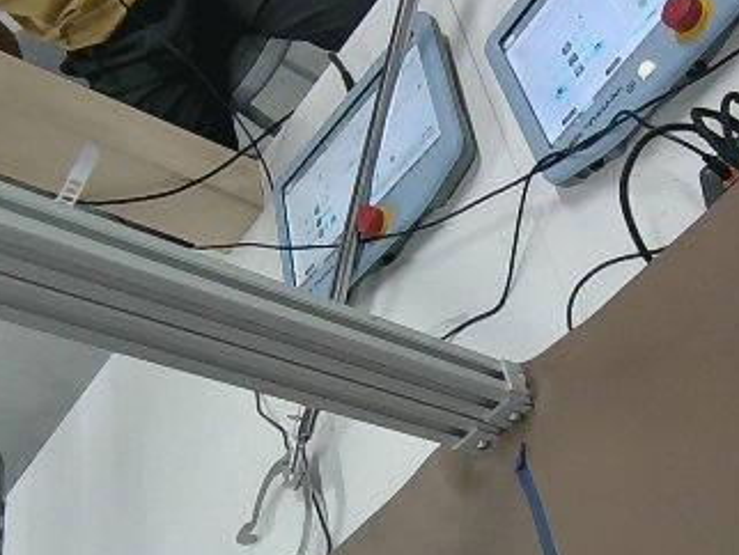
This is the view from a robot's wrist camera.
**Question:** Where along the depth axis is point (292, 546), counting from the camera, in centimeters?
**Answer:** ~107.2 centimeters

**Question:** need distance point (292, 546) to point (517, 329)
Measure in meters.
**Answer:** ~0.358 meters

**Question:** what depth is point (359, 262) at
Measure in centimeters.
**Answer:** ~107.2 centimeters

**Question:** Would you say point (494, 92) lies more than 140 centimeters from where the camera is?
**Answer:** no

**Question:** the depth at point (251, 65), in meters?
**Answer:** ~1.663 meters

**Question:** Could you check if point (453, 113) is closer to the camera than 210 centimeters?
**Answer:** yes

